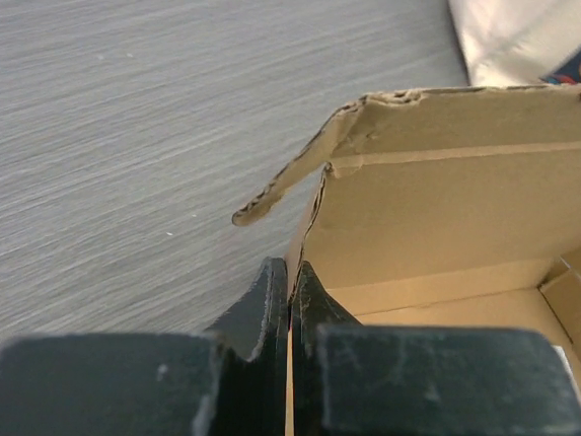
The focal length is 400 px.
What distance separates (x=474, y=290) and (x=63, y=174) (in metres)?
0.269

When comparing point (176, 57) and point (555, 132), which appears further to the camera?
point (176, 57)

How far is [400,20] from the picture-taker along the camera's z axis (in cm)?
37.0

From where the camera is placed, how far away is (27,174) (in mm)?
251

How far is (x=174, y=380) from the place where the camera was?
1.24 inches

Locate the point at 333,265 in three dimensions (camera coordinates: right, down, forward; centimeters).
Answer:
(2.0, 2.3, 19.1)

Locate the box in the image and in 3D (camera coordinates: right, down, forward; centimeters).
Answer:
[459, 209], at (7.0, -0.4, 16.2)

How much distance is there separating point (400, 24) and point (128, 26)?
0.783ft

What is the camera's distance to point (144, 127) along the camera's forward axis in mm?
279

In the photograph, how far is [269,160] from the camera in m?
0.281

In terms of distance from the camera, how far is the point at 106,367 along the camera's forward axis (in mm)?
32

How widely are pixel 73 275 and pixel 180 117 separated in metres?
0.129

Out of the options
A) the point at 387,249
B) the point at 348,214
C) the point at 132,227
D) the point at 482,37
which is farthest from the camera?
the point at 482,37

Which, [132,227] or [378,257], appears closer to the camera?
[378,257]

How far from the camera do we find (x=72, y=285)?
22.6 centimetres

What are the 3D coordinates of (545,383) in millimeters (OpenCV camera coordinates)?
(20, 13, 31)

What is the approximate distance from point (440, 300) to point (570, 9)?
235mm

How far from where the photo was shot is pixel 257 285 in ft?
0.376
